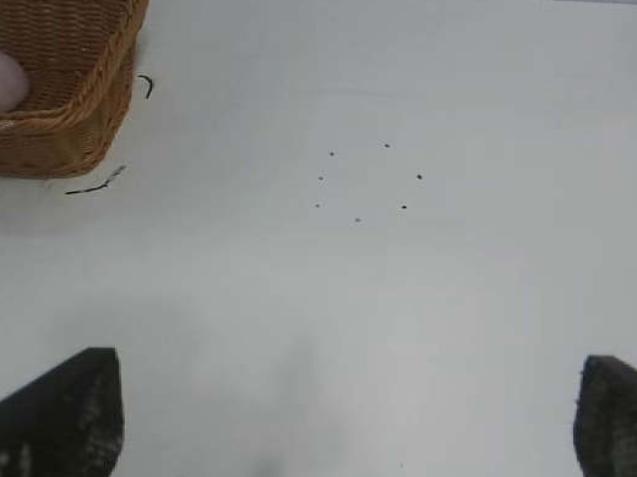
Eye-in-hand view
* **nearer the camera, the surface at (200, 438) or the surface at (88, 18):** The surface at (200, 438).
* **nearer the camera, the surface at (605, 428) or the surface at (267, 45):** The surface at (605, 428).
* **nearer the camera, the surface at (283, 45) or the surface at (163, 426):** The surface at (163, 426).
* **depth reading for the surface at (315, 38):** 0.63 m.
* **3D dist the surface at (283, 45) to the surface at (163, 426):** 0.39 m.
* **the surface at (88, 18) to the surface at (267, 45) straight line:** 0.16 m.
